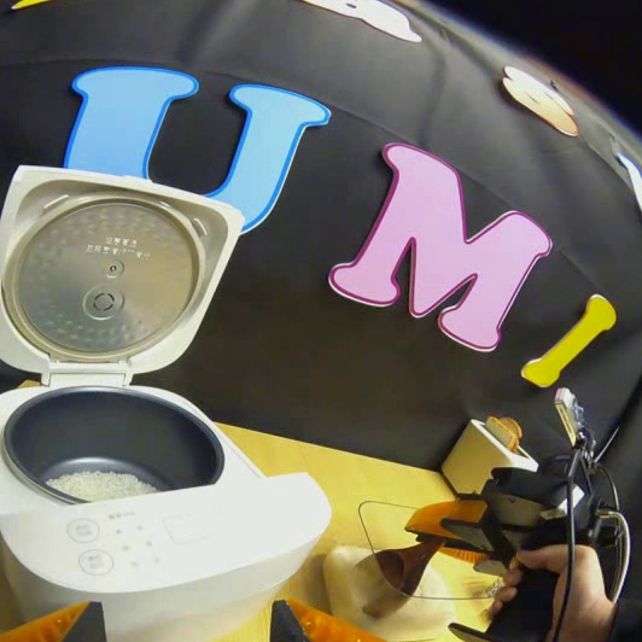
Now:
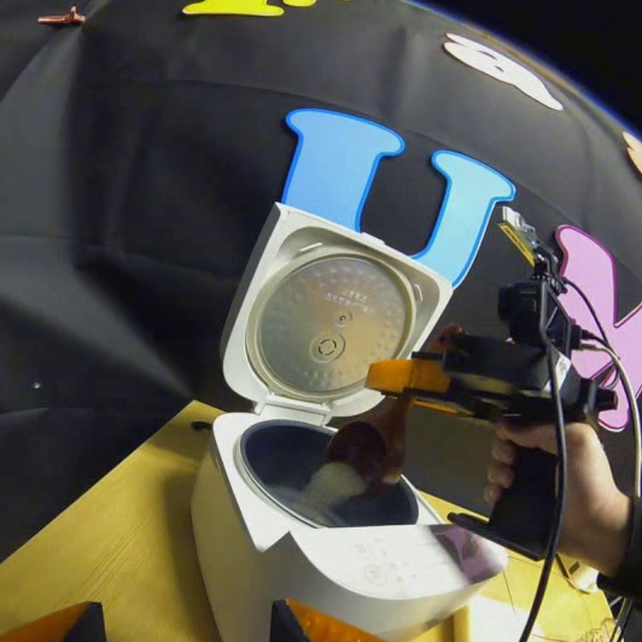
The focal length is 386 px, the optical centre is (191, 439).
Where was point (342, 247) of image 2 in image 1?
[94, 195]
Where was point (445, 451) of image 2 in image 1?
[291, 396]
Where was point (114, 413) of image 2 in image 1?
out of view
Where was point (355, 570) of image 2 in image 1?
[68, 559]
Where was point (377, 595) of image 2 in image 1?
[99, 588]
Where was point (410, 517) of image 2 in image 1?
[214, 474]
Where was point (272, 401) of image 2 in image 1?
[57, 369]
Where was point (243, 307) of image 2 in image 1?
out of view
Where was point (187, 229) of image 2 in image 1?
out of view
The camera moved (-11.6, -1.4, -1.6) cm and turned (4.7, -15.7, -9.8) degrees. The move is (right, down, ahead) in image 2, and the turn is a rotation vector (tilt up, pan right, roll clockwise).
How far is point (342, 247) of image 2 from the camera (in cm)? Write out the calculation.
Same point in image 1: (94, 195)
Lens distortion: too large to triangulate
Depth by eye ≈ 32.0 cm
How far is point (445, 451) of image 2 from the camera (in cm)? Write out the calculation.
Same point in image 1: (291, 396)
Lens distortion: too large to triangulate
Depth by eye ≈ 60.7 cm
